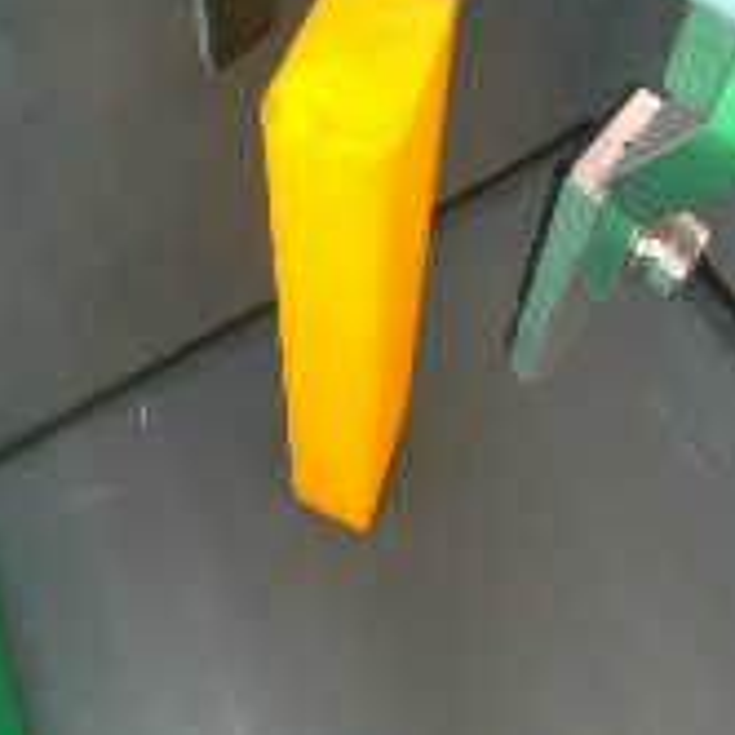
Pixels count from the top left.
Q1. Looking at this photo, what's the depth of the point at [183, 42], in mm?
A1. About 272 mm from the camera.

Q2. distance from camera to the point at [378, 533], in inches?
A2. Looks like 10.7 in.

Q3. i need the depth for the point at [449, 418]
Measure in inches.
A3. It's roughly 11.6 in from the lens.

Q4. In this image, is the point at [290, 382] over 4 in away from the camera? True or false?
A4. True

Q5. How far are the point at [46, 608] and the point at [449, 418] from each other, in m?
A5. It comes to 0.166 m.

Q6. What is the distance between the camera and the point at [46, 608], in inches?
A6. 10.0 in, roughly.

